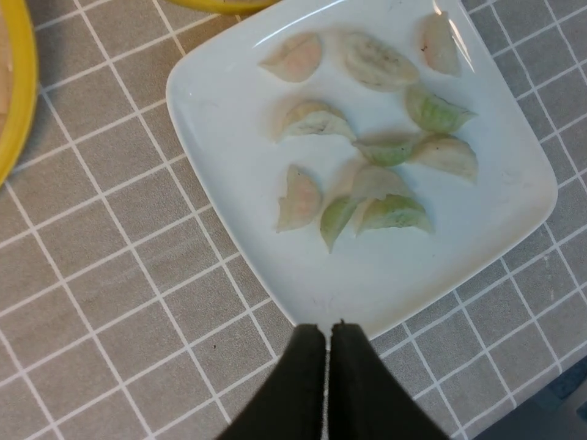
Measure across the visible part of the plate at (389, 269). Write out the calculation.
Real size ≈ 23.5 cm
Opposite edges: (225, 225), (499, 72)
Apparent size = √((499 - 225)² + (225 - 72)²) = 314 px
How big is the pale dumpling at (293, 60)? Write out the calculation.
Real size ≈ 4.1 cm
Opposite edges: (277, 76), (319, 38)
Apparent size = √((319 - 277)² + (76 - 38)²) = 57 px
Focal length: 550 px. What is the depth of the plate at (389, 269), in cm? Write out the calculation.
Distance = focal length · real size / apparent size = 550 · 23.5 / 314 = 41.2 cm
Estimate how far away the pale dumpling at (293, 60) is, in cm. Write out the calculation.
Distance = focal length · real size / apparent size = 550 · 4.1 / 57 = 39.6 cm
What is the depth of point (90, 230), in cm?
36.9
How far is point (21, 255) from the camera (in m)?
0.359
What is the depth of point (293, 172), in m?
0.385
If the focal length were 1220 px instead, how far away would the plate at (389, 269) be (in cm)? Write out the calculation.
Distance = focal length · real size / apparent size = 1220 · 23.5 / 314 = 91.3 cm
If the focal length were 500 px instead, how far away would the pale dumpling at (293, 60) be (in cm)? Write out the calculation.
Distance = focal length · real size / apparent size = 500 · 4.1 / 57 = 36.0 cm
